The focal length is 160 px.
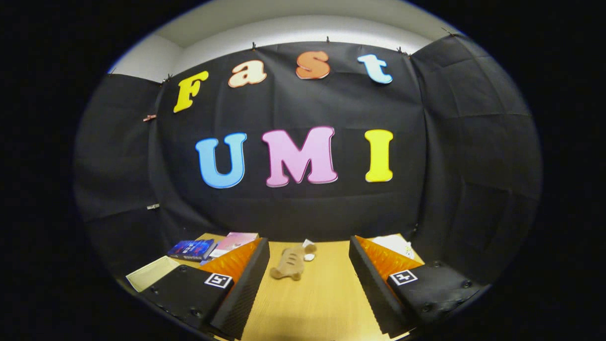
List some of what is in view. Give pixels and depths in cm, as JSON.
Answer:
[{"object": "pink book", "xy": [233, 241], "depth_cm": 60.7}, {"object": "tan shoe", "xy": [289, 263], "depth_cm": 48.8}, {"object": "white paper", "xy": [393, 243], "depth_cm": 44.0}, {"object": "dark blue book", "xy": [191, 249], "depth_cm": 55.1}]

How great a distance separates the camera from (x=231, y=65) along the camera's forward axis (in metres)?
0.751

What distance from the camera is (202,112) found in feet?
2.573

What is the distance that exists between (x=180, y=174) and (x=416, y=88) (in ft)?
5.512

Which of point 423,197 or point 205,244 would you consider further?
point 423,197

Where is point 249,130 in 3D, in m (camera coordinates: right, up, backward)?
(-0.278, 0.238, -0.787)

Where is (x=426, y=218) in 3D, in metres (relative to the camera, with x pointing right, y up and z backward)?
(0.782, -0.339, -0.771)

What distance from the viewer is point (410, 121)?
0.778 metres

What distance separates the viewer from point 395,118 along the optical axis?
776 mm

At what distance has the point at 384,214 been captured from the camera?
0.810 meters

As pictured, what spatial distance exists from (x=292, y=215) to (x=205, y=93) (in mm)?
996

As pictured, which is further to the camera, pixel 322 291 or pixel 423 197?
pixel 423 197

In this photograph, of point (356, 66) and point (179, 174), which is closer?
point (356, 66)

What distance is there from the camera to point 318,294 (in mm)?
362

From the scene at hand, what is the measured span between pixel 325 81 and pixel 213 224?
1.181 metres

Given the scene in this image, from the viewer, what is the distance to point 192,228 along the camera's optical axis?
0.894 m

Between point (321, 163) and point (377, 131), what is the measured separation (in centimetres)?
36.2

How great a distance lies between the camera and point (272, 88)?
76.7cm
